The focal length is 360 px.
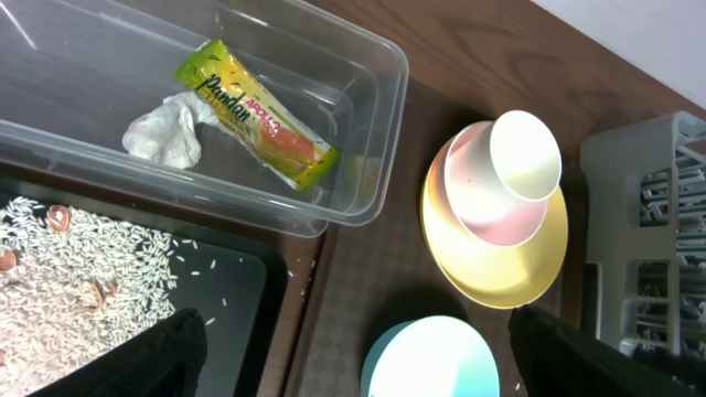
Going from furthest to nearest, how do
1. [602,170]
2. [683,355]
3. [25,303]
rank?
[602,170]
[683,355]
[25,303]

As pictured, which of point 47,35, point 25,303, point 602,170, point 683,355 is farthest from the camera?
point 602,170

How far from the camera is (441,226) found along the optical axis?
1.173 feet

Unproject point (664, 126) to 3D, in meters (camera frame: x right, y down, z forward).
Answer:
(0.329, -0.078, 0.378)

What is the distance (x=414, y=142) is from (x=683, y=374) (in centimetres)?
30.8

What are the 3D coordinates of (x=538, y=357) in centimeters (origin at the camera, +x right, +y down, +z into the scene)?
(4.3, 3.7, 8.3)

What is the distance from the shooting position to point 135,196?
10.42 inches

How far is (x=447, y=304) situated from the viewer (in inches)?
13.78

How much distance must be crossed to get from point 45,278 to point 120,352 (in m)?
0.240

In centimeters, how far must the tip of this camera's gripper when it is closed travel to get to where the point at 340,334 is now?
22.7

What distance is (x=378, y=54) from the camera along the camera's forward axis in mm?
257

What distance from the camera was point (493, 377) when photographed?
0.998ft

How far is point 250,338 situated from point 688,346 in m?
0.378

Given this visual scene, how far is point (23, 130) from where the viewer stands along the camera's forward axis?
0.556 feet

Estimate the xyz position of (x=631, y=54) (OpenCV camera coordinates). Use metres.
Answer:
(0.406, -0.213, 0.522)

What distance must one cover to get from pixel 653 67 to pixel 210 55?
630 millimetres

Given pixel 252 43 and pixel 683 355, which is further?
pixel 683 355

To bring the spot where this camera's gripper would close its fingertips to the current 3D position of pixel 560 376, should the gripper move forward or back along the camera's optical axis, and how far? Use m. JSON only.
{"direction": "back", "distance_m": 0.020}

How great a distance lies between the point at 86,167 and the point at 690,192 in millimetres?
526

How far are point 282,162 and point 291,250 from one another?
0.075 metres

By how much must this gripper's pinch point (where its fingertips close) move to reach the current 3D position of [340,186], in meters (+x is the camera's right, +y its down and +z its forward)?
(-0.013, -0.044, 0.210)

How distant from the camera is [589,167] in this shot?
44.0 cm

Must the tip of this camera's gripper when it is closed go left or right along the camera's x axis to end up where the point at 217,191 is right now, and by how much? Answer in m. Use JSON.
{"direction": "left", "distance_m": 0.076}

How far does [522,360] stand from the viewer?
92mm

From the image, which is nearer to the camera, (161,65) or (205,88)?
(205,88)

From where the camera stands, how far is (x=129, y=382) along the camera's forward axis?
6.5 centimetres
